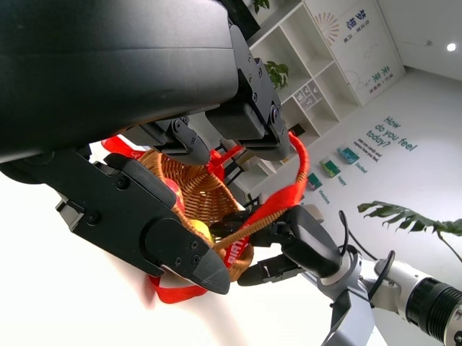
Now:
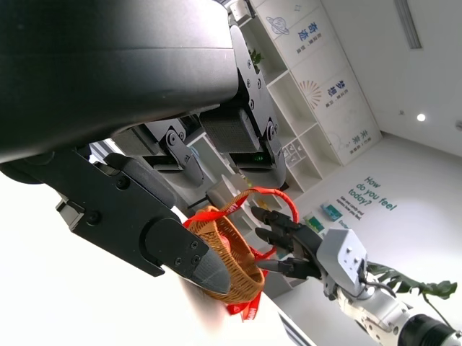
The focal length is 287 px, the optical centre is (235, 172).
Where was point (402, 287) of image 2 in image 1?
[416, 226]
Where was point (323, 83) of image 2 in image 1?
[341, 14]
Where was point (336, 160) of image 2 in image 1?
[354, 100]
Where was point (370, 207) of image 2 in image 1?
[389, 148]
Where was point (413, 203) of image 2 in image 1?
[434, 142]
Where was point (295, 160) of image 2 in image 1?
[311, 103]
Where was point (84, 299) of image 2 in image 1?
[95, 247]
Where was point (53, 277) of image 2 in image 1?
[63, 228]
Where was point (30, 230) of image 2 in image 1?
[37, 186]
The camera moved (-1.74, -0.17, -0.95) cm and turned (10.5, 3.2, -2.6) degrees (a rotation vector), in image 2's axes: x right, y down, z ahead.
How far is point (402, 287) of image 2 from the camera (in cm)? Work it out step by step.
Same point in image 1: (416, 226)
Lens distortion: small
Corrected for the turn = (416, 226) rotated by (-10.5, -3.2, 2.6) degrees = (400, 288)
Disparity in x = 400 − 402 = -2 px, too small to triangulate
Depth ≈ 158.2 cm
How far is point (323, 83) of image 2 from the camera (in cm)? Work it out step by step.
Same point in image 1: (341, 14)
Lens distortion: small
Corrected for the turn = (341, 14) rotated by (-10.5, -3.2, 2.6) degrees = (321, 83)
Disparity in x = 321 − 323 = -2 px, too small to triangulate
Depth ≈ 367.5 cm
